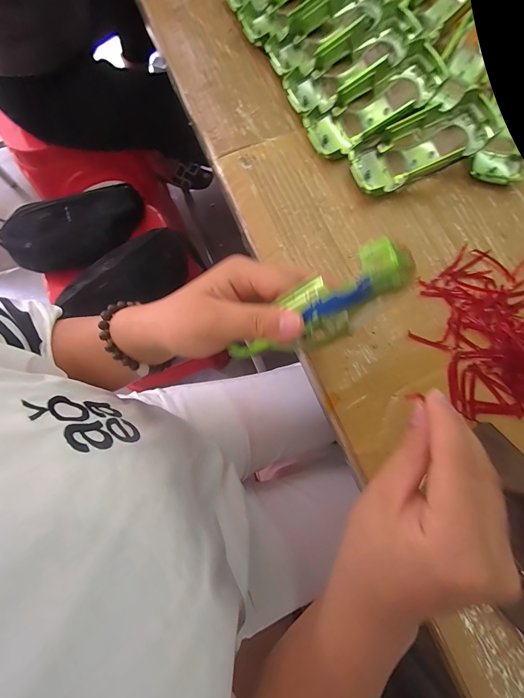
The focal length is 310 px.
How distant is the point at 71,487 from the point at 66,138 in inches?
32.11

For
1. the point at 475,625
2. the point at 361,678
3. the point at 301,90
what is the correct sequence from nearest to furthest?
1. the point at 361,678
2. the point at 475,625
3. the point at 301,90

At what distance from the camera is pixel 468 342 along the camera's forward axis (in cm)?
27.5

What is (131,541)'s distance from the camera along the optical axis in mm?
175

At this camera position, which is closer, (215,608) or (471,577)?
(471,577)

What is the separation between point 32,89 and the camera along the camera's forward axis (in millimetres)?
587

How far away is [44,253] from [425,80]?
0.653m

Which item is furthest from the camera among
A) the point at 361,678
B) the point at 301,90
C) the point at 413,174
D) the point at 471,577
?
the point at 301,90

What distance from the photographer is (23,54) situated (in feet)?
1.793

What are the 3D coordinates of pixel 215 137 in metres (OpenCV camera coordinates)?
(-0.048, -0.219, 0.316)

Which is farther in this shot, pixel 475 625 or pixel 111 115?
pixel 111 115

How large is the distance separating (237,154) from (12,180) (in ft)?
4.547

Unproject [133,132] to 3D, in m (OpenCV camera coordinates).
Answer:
(-0.291, -0.490, 0.695)

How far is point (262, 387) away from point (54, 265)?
483 mm

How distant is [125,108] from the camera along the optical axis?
649 mm

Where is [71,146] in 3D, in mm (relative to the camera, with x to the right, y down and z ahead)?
(-433, -459, 696)

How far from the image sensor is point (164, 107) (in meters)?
0.669

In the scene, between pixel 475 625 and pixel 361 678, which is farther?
pixel 475 625

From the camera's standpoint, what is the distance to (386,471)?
0.554 ft

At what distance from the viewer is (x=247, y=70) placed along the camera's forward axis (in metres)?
0.334

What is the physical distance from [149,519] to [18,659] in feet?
0.250

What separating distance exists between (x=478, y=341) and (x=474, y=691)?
26.2 cm

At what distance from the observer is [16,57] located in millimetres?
544
